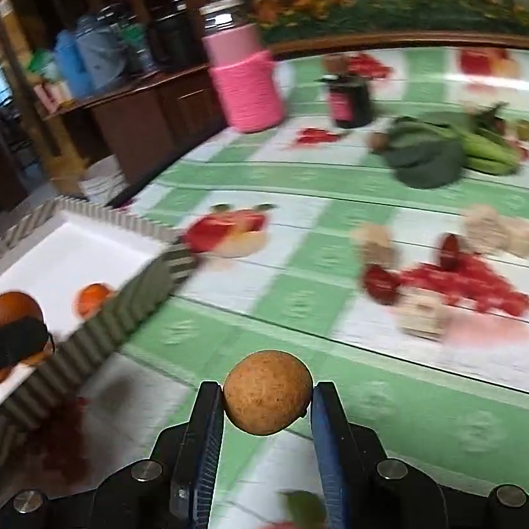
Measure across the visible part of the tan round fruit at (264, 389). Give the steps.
Actual size: about 2.4 cm
Edges: (242, 359), (290, 423)
Size in the image = sqrt((290 - 242)^2 + (423 - 359)^2) = 80 px
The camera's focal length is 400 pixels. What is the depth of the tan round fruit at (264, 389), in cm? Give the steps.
Distance = focal length * actual size / size in the image = 400 * 2.4 / 80 = 12.0 cm
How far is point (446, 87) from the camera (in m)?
0.448
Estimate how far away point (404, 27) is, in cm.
97.9
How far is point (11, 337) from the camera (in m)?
0.146
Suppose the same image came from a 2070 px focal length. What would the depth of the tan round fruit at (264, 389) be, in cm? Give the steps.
Distance = focal length * actual size / size in the image = 2070 * 2.4 / 80 = 62.1 cm
